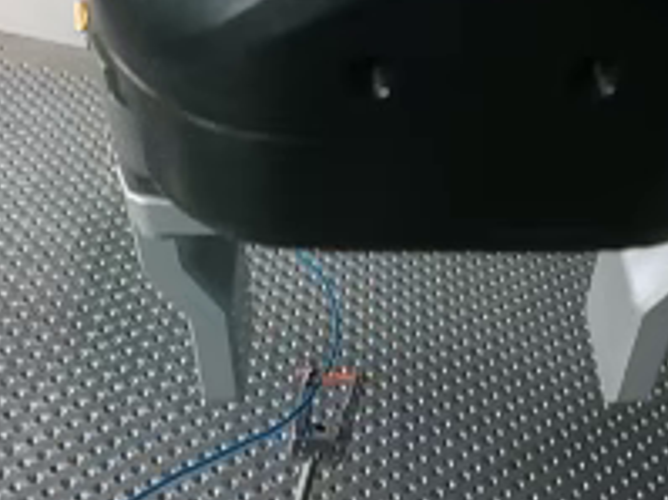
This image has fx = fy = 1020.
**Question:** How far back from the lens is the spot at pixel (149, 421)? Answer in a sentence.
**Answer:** It's about 0.689 m away.

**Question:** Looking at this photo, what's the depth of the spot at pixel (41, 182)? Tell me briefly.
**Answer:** About 0.896 m from the camera.

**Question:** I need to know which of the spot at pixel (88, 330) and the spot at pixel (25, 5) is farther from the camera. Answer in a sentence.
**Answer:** That's the spot at pixel (25, 5).

